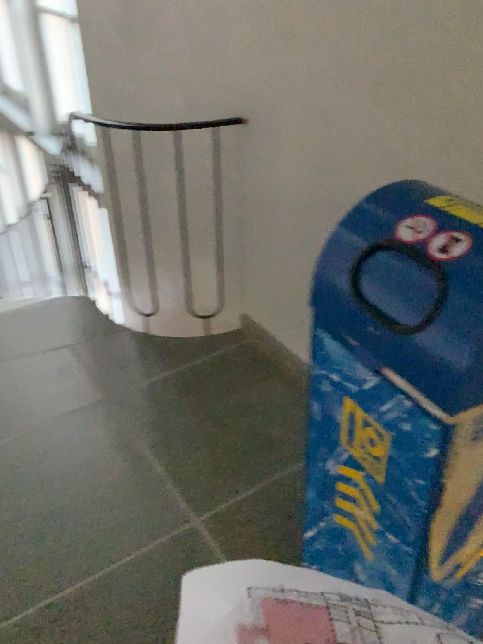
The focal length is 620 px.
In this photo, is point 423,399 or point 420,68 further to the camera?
point 420,68

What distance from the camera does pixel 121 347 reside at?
2.62 metres

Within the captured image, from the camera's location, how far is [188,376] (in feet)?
8.03

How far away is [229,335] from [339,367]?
1.52 meters

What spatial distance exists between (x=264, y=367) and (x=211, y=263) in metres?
0.67

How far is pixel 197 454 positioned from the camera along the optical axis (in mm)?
2100

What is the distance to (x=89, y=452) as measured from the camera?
2120 millimetres

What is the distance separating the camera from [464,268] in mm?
937

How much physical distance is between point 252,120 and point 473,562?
5.26 ft

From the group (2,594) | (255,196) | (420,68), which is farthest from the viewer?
(255,196)

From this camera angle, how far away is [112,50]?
295 cm

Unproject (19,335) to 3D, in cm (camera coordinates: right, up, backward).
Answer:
(-96, -6, -270)

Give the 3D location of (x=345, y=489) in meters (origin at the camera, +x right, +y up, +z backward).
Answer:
(0.22, -0.35, -1.30)

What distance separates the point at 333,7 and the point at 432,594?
4.79 ft

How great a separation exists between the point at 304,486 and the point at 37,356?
139 cm

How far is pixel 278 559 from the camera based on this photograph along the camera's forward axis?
1710mm

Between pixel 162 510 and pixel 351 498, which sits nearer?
pixel 351 498

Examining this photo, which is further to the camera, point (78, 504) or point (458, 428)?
point (78, 504)

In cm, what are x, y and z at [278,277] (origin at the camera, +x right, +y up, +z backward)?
(14, 17, -239)

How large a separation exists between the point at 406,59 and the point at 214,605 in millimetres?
1488

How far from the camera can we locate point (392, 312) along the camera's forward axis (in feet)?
3.34

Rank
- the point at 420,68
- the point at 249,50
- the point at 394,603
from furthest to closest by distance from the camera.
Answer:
the point at 249,50 > the point at 420,68 > the point at 394,603

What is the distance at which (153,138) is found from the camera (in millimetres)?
3026
